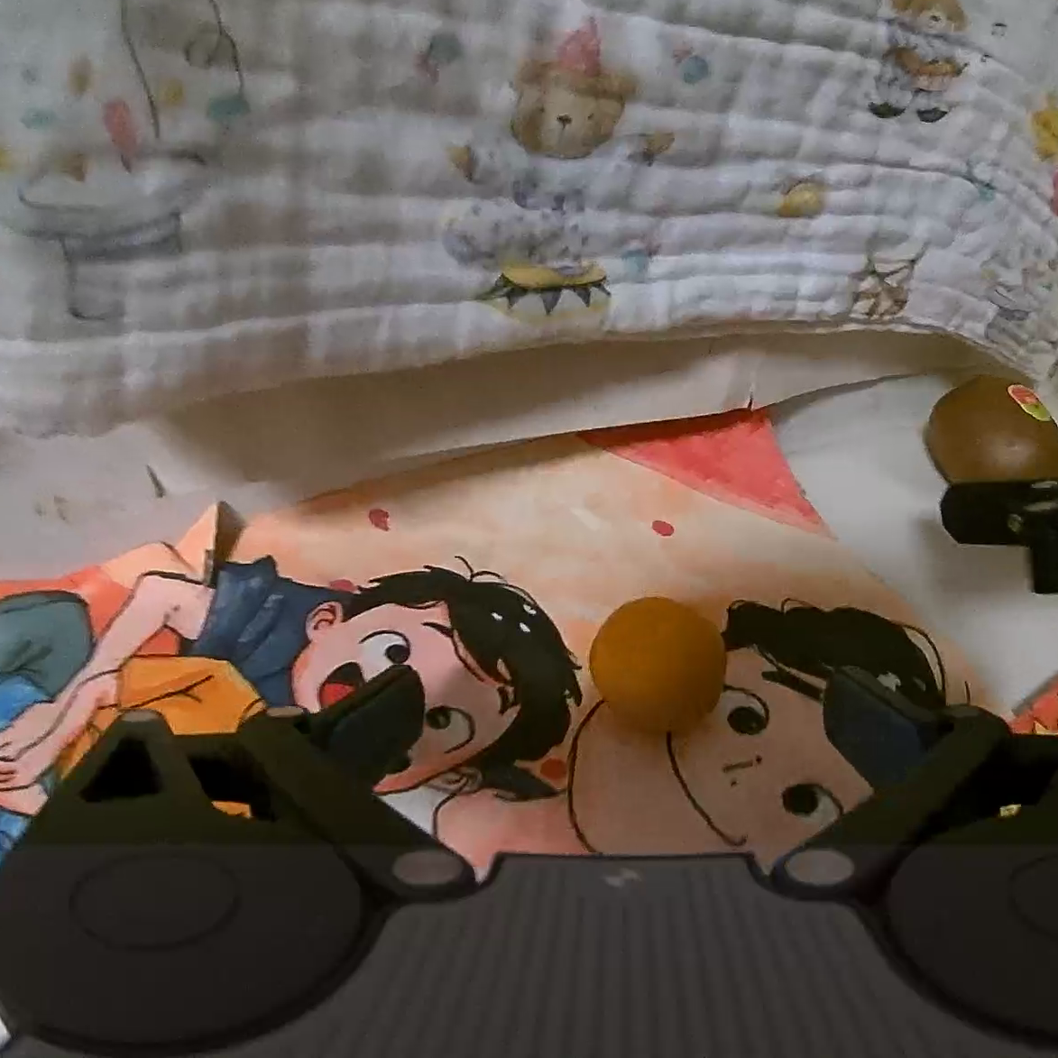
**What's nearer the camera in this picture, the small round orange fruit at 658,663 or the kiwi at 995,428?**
the small round orange fruit

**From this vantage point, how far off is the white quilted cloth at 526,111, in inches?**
approx. 5.1 inches

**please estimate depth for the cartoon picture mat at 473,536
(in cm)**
approx. 21.1 centimetres

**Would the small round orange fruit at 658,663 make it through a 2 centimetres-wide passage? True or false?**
false

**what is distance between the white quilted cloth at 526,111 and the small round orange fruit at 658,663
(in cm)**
approx. 13.3 centimetres

